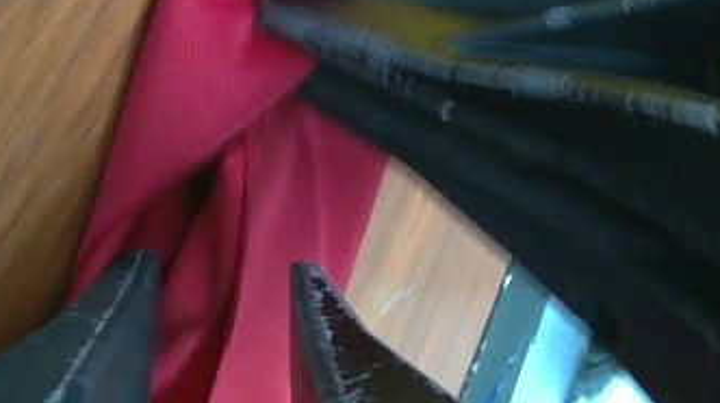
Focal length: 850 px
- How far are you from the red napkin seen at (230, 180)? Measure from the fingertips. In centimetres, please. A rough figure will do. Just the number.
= 2
